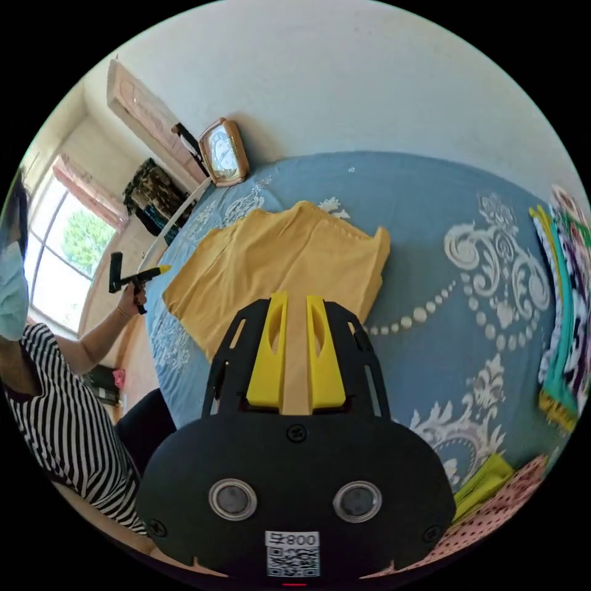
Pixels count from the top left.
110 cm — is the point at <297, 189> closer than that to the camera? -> yes
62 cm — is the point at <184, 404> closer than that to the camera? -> yes
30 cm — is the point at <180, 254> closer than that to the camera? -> no
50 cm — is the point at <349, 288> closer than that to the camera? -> yes
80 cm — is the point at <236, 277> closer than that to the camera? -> yes
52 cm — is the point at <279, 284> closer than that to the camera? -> yes
